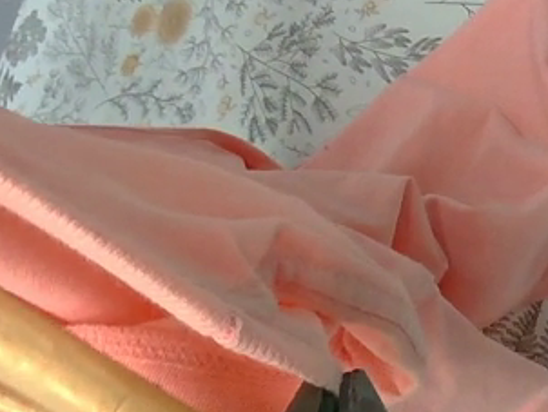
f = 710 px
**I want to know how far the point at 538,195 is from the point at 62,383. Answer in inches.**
About 10.4 inches, straight-line.

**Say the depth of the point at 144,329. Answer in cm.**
It's 14.2 centimetres away.

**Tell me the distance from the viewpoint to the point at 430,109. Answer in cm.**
That's 39.8 centimetres.

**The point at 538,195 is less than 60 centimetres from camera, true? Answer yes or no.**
yes

